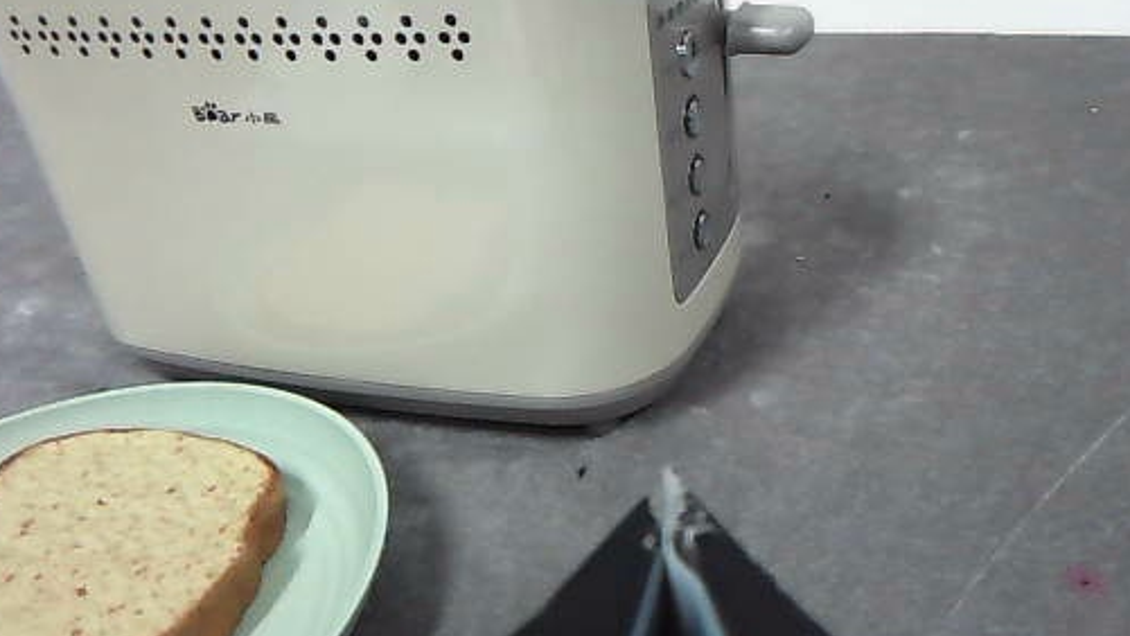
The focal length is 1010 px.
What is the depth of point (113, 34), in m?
0.31
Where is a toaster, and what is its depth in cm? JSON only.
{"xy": [377, 127], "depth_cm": 30.0}
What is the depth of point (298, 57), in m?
0.29
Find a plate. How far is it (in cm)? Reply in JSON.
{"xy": [319, 576], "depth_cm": 30.5}
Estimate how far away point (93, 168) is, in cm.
34.7
